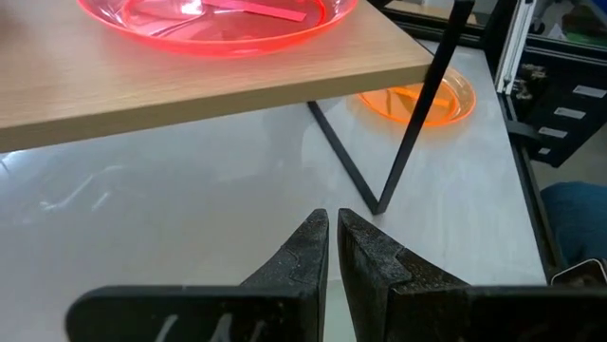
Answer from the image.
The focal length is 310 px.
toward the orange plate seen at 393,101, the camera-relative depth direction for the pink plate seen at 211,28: farther
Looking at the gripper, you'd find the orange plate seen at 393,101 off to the right in this shot.
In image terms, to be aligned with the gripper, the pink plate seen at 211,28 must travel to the right.
